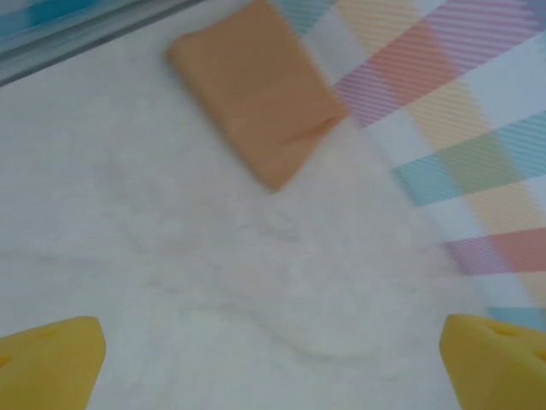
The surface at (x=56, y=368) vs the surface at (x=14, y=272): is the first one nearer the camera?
yes
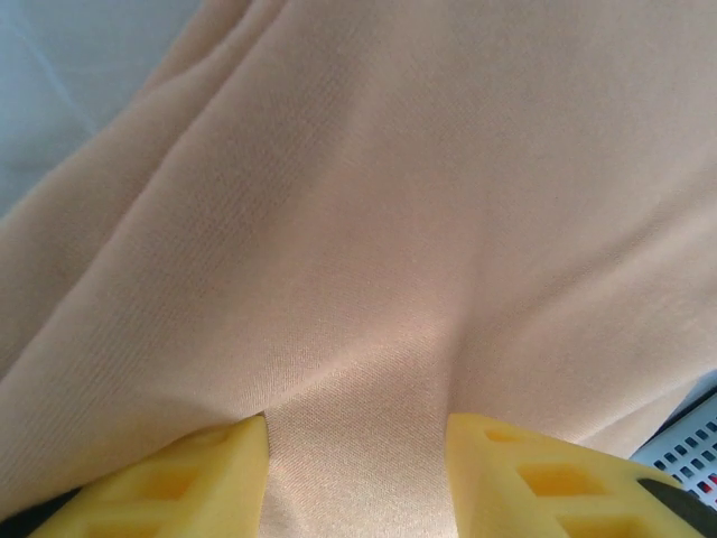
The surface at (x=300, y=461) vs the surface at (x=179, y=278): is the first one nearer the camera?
no
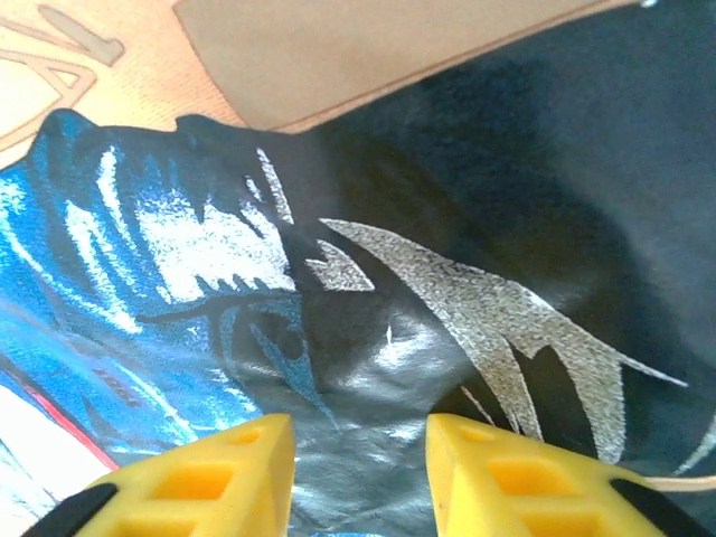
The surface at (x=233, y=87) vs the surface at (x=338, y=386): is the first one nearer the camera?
yes
